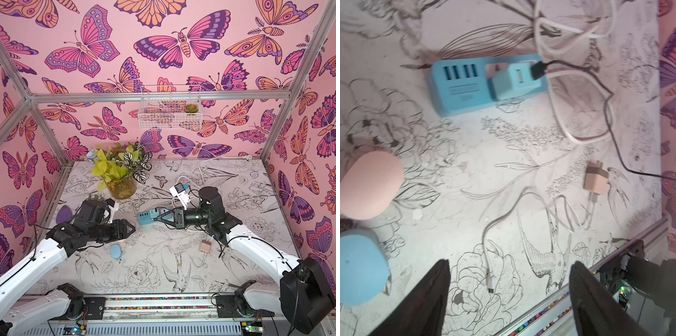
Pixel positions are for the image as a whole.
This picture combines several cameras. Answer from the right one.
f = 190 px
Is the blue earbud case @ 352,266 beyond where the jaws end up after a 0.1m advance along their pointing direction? No
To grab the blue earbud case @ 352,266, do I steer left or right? Left.
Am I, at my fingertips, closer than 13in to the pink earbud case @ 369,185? Yes
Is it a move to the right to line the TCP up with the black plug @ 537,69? Yes
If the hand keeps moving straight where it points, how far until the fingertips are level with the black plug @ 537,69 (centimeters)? Still 14.6cm.
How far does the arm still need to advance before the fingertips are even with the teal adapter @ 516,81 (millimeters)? 139mm.
